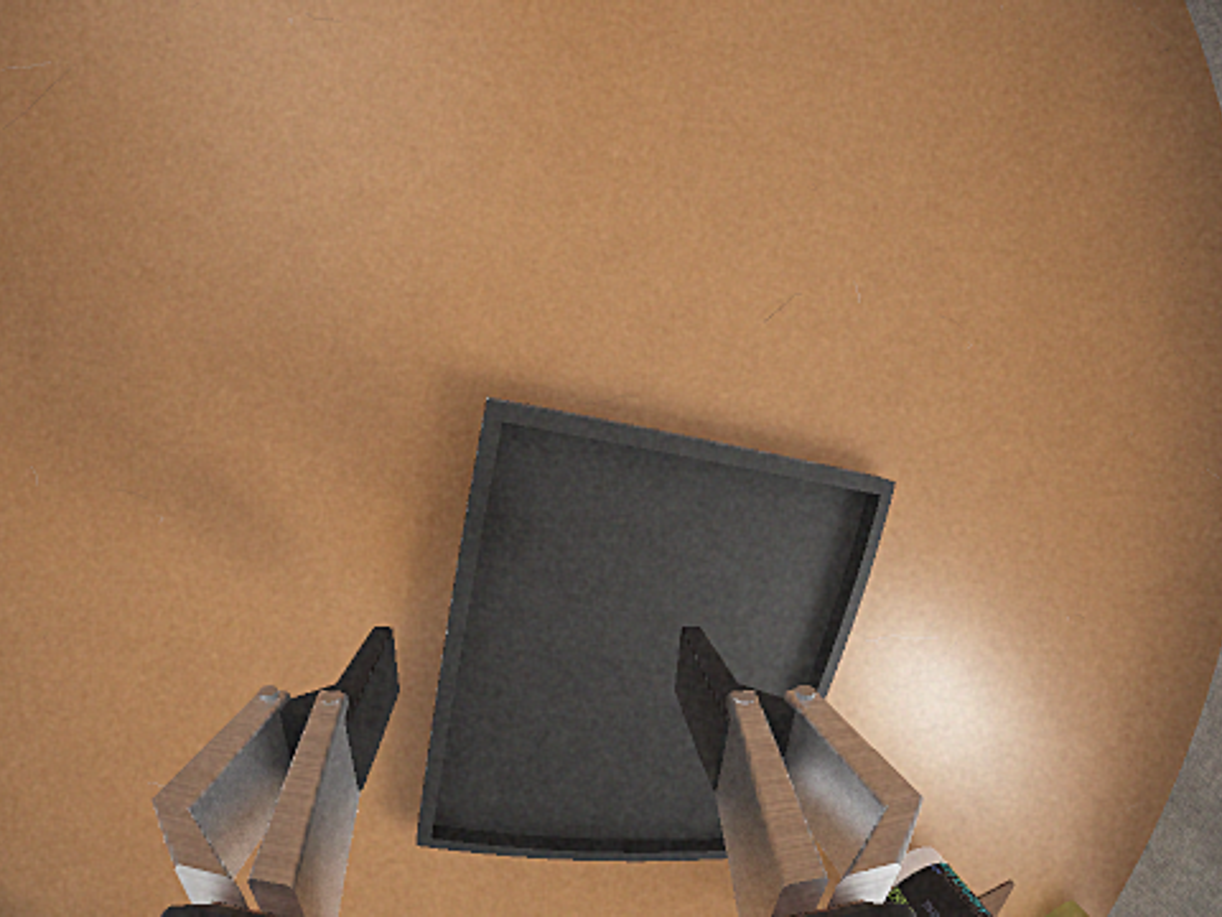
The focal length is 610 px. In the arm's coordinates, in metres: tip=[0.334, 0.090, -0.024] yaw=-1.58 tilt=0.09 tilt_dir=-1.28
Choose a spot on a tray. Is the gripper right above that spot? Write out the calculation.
Tray: at (607, 617)
Spot straight below the gripper: (528, 616)
Gap right in the image ≈ 0.026 m
Gap up in the image ≈ -0.002 m
Image right, in the arm's axes = (cos(yaw), sin(yaw)) = (cos(-1.58), sin(-1.58)) = (-0.009, -1.000)
Image up, in the arm's axes = (-sin(yaw), cos(yaw)) = (1.000, -0.009)
Move = gap right × image right + gap up × image up = 0.026 × (-0.009, -1.000) + (-0.002) × (1.000, -0.009) = (-0.002, -0.026) m
Goal = tip + move = (0.334, 0.090) + (-0.002, -0.026) = (0.332, 0.064) m
Length of the move = √((-0.002)² + (-0.026)²) = 0.026 m
Lined up (within 0.02 m)? 0.026 ≥ 0.02, so no
